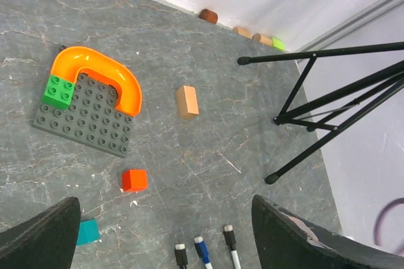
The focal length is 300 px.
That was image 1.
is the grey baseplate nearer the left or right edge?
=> left
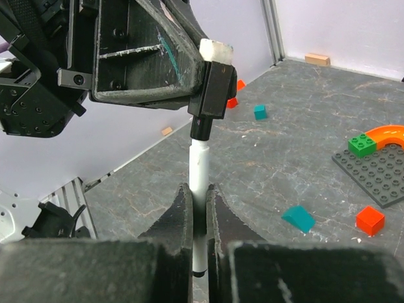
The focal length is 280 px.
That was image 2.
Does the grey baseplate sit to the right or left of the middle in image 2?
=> right
